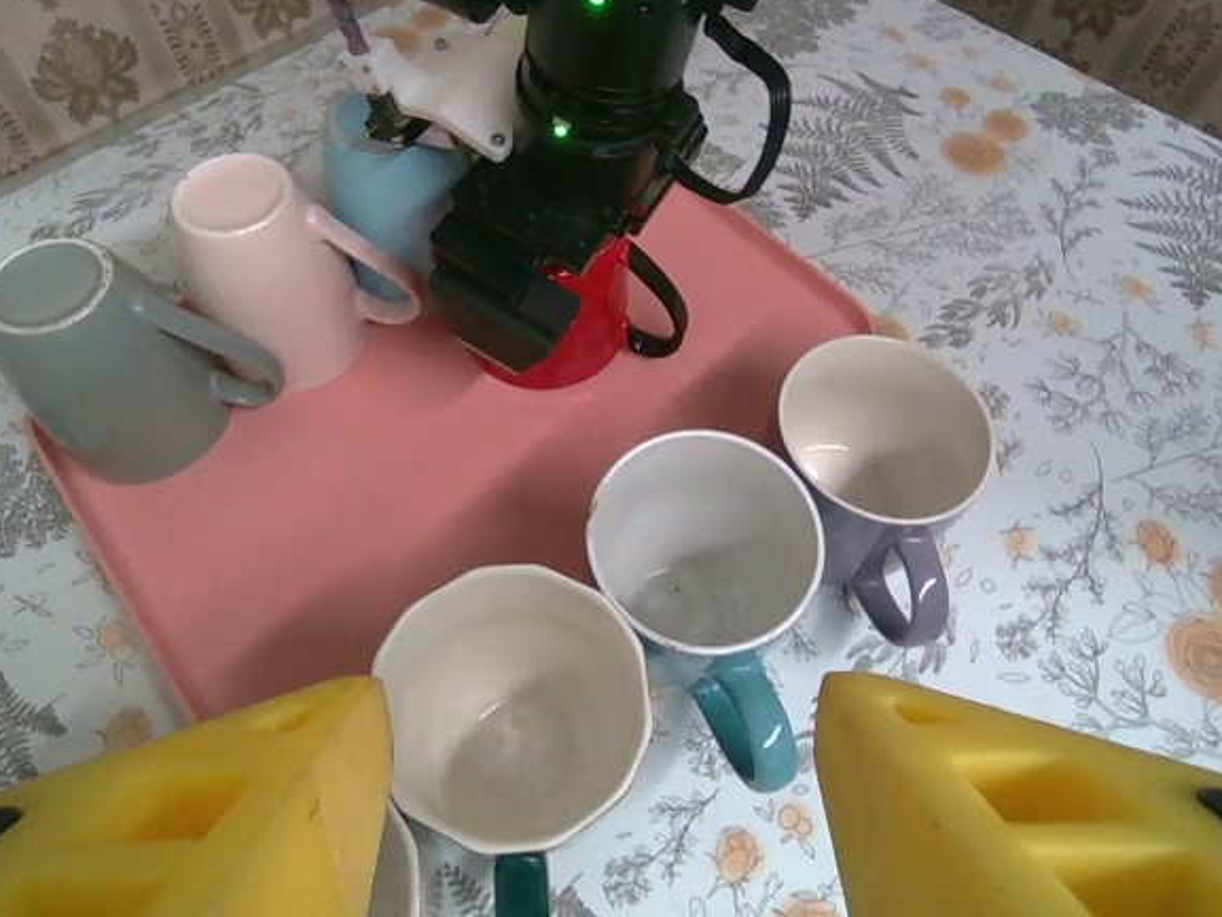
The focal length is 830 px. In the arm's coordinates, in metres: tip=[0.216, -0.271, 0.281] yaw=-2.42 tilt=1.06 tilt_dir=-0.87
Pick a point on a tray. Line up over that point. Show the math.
Tray: at (329, 515)
Spot straight below the gripper: (583, 895)
Gap right in the picture ≈ -0.120 m
Gap up in the picture ≈ 0.157 m
Picture right, in the arm's axes = (cos(yaw), sin(yaw)) = (cos(-2.42), sin(-2.42)) = (-0.751, -0.661)
Picture up, in the arm's axes = (-sin(yaw), cos(yaw)) = (0.661, -0.751)
Move = gap right × picture right + gap up × picture up = -0.120 × (-0.751, -0.661) + 0.157 × (0.661, -0.751) = (0.194, -0.039) m
Goal = tip + move = (0.216, -0.271) + (0.194, -0.039) = (0.410, -0.310) m
Length of the move = √(0.194² + (-0.039)²) = 0.198 m
Already lined up (within 0.02 m)? 0.198 ≥ 0.02, so no
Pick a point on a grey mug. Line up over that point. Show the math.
Grey mug: at (94, 346)
Spot straight below the gripper: (583, 895)
Gap right in the picture ≈ -0.198 m
Gap up in the picture ≈ 0.186 m
Picture right, in the arm's axes = (cos(yaw), sin(yaw)) = (cos(-2.42), sin(-2.42)) = (-0.751, -0.661)
Picture up, in the arm's axes = (-sin(yaw), cos(yaw)) = (0.661, -0.751)
Move = gap right × picture right + gap up × picture up = -0.198 × (-0.751, -0.661) + 0.186 × (0.661, -0.751) = (0.272, -0.009) m
Goal = tip + move = (0.216, -0.271) + (0.272, -0.009) = (0.488, -0.280) m
Length of the move = √(0.272² + (-0.009)²) = 0.272 m
Already lined up (within 0.02 m)? 0.272 ≥ 0.02, so no
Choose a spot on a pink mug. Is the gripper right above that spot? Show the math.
Pink mug: at (274, 261)
Spot straight below the gripper: (583, 895)
Gap right in the picture ≈ -0.137 m
Gap up in the picture ≈ 0.236 m
Picture right, in the arm's axes = (cos(yaw), sin(yaw)) = (cos(-2.42), sin(-2.42)) = (-0.751, -0.661)
Picture up, in the arm's axes = (-sin(yaw), cos(yaw)) = (0.661, -0.751)
Move = gap right × picture right + gap up × picture up = -0.137 × (-0.751, -0.661) + 0.236 × (0.661, -0.751) = (0.259, -0.087) m
Goal = tip + move = (0.216, -0.271) + (0.259, -0.087) = (0.475, -0.358) m
Length of the move = √(0.259² + (-0.087)²) = 0.273 m
Lined up (within 0.02 m)? 0.273 ≥ 0.02, so no
